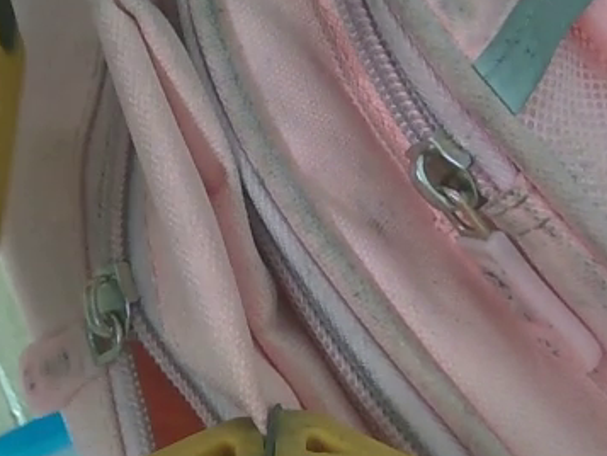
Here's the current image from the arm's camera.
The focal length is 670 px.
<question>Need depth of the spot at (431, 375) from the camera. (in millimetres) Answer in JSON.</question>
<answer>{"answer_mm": 102}</answer>
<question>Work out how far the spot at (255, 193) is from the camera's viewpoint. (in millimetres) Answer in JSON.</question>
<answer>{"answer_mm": 100}</answer>
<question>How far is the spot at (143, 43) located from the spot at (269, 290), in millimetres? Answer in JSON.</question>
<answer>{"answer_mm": 41}</answer>
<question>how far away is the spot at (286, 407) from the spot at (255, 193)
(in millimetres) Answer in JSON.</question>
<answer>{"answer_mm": 33}</answer>
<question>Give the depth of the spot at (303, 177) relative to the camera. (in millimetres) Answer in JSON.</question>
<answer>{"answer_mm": 101}</answer>
